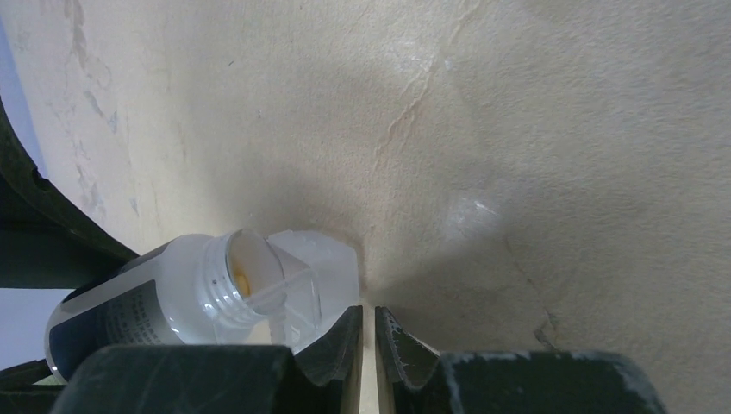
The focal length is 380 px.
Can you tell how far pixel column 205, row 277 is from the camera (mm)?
Roughly 131 millimeters
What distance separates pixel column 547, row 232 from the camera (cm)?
Roughly 10 centimeters
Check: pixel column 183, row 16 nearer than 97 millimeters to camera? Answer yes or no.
No
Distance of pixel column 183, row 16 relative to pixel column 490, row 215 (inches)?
Roughly 7 inches
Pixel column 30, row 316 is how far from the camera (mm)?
Roughly 604 millimeters
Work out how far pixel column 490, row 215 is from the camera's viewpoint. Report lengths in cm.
Roughly 11 centimeters
